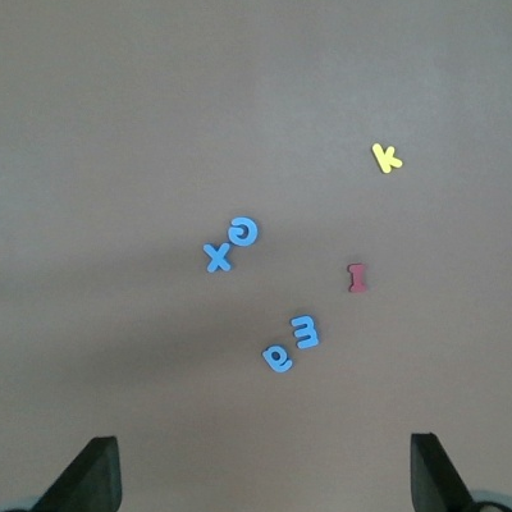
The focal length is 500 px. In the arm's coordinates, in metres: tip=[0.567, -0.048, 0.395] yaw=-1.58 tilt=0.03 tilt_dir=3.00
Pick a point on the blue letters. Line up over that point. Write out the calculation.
Blue letters: at (306, 333)
Where the gripper would land: (286, 261)
Offset right in the image ≈ 0.021 m
Offset up in the image ≈ -0.083 m
Image right, in the arm's axes = (cos(yaw), sin(yaw)) = (cos(-1.58), sin(-1.58)) = (-0.009, -1.000)
Image up, in the arm's axes = (-sin(yaw), cos(yaw)) = (1.000, -0.009)
Move = offset right × image right + offset up × image up = 0.021 × (-0.009, -1.000) + (-0.083) × (1.000, -0.009) = (-0.083, -0.020) m
Target = tip + move = (0.567, -0.048) + (-0.083, -0.020) = (0.484, -0.068) m
Distance to move = √((-0.083)² + (-0.020)²) = 0.085 m
Lined up before moving (within 0.02 m)? 0.085 ≥ 0.02, so no
